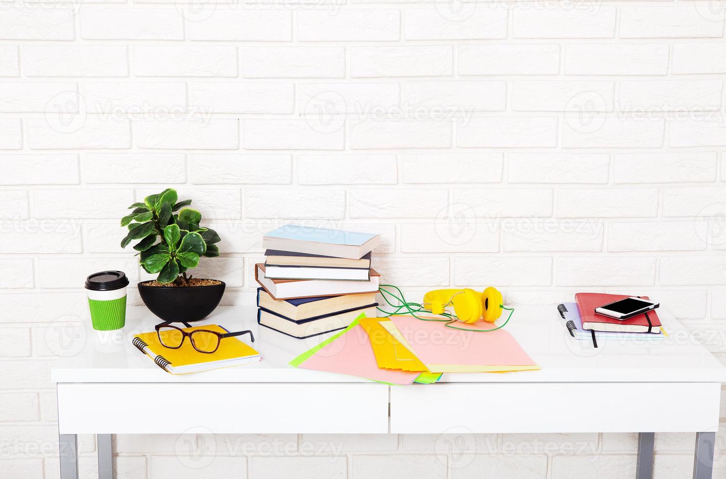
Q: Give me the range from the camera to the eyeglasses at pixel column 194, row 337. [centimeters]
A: The eyeglasses at pixel column 194, row 337 sits about 155.6 cm away.
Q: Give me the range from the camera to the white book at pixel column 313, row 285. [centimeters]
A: The white book at pixel column 313, row 285 sits about 162.6 cm away.
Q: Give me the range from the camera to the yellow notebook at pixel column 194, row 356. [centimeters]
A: The yellow notebook at pixel column 194, row 356 sits about 149.1 cm away.
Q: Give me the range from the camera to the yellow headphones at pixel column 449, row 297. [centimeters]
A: The yellow headphones at pixel column 449, row 297 sits about 172.1 cm away.
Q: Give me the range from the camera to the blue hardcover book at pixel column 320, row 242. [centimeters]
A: The blue hardcover book at pixel column 320, row 242 sits about 162.6 cm away.
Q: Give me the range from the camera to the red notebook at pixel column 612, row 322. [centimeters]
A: The red notebook at pixel column 612, row 322 sits about 162.0 cm away.
